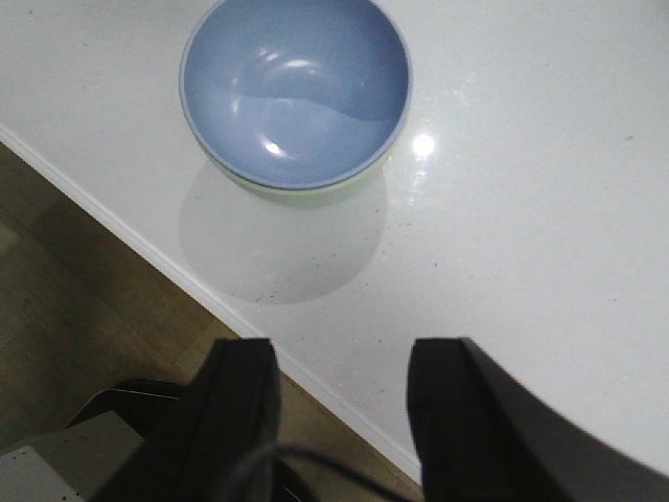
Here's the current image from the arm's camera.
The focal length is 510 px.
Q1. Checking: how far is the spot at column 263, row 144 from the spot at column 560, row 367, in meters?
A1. around 0.234 m

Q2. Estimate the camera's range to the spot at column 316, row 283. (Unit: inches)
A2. around 13.0 in

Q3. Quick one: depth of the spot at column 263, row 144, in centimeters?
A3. around 35.2 cm

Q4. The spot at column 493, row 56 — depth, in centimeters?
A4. around 39.7 cm

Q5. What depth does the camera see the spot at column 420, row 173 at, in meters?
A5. around 0.360 m

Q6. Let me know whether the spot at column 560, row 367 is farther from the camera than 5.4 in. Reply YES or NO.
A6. YES

